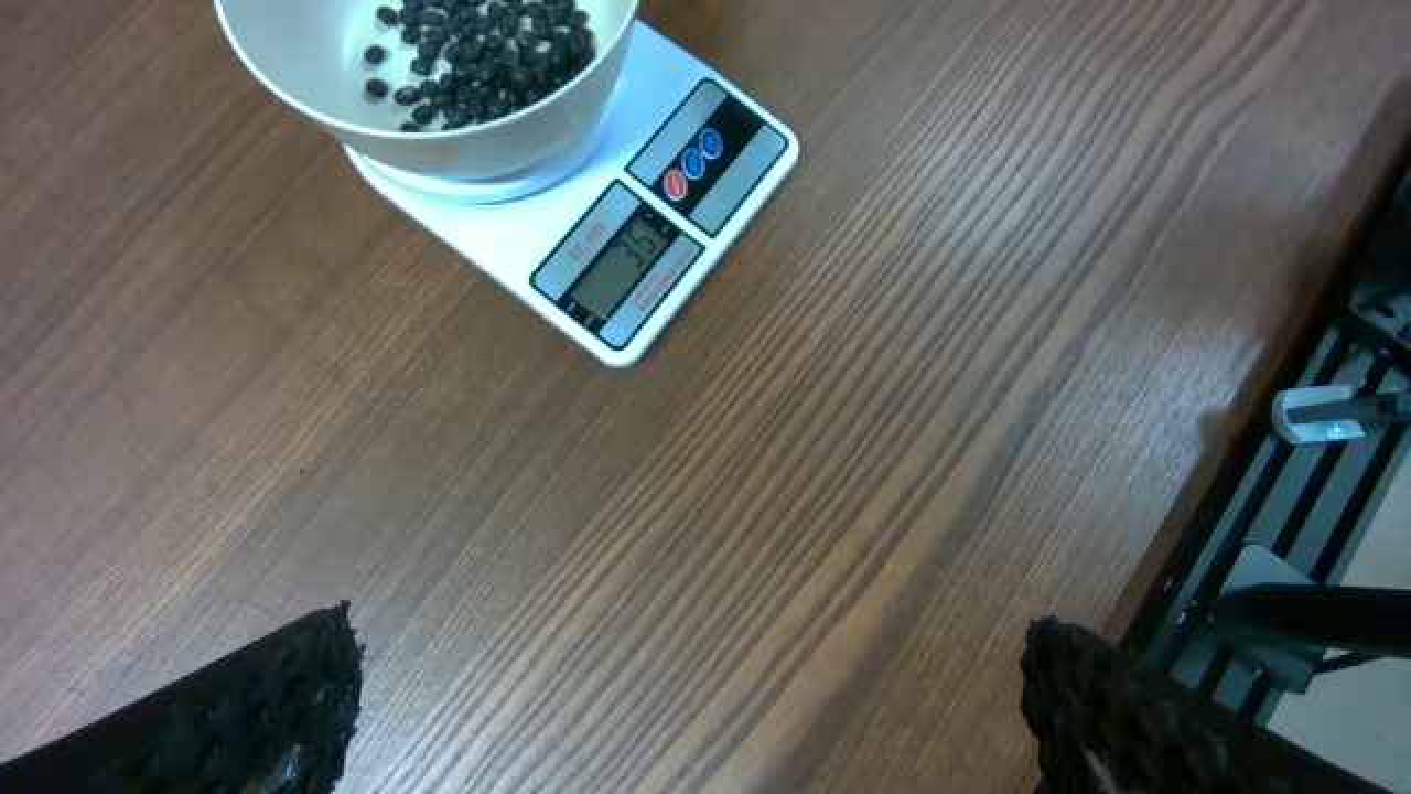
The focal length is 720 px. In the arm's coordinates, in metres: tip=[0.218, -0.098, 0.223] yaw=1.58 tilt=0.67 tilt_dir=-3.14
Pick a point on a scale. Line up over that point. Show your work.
Scale: at (600, 230)
Going straight down, the gripper lands at: (701, 584)
Error right in the picture ≈ -0.050 m
Error up in the picture ≈ 0.161 m
Picture right, in the arm's axes = (cos(yaw), sin(yaw)) = (cos(1.58), sin(1.58)) = (-0.009, 1.000)
Picture up, in the arm's axes = (-sin(yaw), cos(yaw)) = (-1.000, -0.009)
Move = error right * picture right + error up * picture up = -0.050 * (-0.009, 1.000) + 0.161 * (-1.000, -0.009) = (-0.161, -0.051) m
Target = tip + move = (0.218, -0.098) + (-0.161, -0.051) = (0.057, -0.149) m
Length of the move = sqrt((-0.161)^2 + (-0.051)^2) = 0.169 m
Lined up before moving (within 0.02 m)? 0.169 >= 0.02, so no
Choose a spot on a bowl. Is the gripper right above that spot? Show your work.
Bowl: at (300, 40)
Going straight down, the gripper lands at: (701, 584)
Error right in the picture ≈ -0.176 m
Error up in the picture ≈ 0.228 m
Picture right, in the arm's axes = (cos(yaw), sin(yaw)) = (cos(1.58), sin(1.58)) = (-0.009, 1.000)
Picture up, in the arm's axes = (-sin(yaw), cos(yaw)) = (-1.000, -0.009)
Move = error right * picture right + error up * picture up = -0.176 * (-0.009, 1.000) + 0.228 * (-1.000, -0.009) = (-0.226, -0.178) m
Target = tip + move = (0.218, -0.098) + (-0.226, -0.178) = (-0.008, -0.276) m
Length of the move = sqrt((-0.226)^2 + (-0.178)^2) = 0.288 m
Lined up (within 0.02 m)? 0.288 >= 0.02, so no
